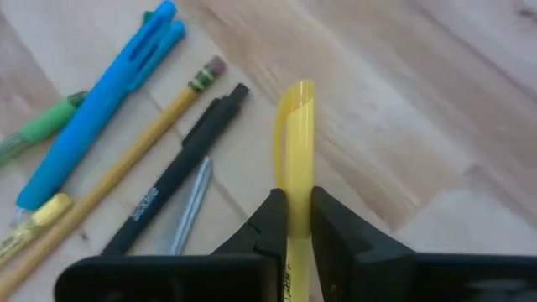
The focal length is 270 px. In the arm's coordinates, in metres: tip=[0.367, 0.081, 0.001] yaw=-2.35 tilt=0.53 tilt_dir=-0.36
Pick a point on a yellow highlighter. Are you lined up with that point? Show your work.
Yellow highlighter: pixel (295, 143)
Spot straight below the gripper: (299, 197)
Error right in the picture ≈ 0.001 m
Error up in the picture ≈ 0.022 m
Picture right, in the arm's axes = (cos(yaw), sin(yaw)) = (cos(-2.35), sin(-2.35)) = (-0.703, -0.711)
Picture up, in the arm's axes = (-sin(yaw), cos(yaw)) = (0.711, -0.703)
Move = error right · picture right + error up · picture up = 0.001 · (-0.703, -0.711) + 0.022 · (0.711, -0.703) = (0.015, -0.016) m
New position = tip + move = (0.367, 0.081) + (0.015, -0.016) = (0.382, 0.065) m
Length of the move = √(0.015² + (-0.016)²) = 0.022 m
Lined up (within 0.02 m)? 0.022 ≥ 0.02, so no
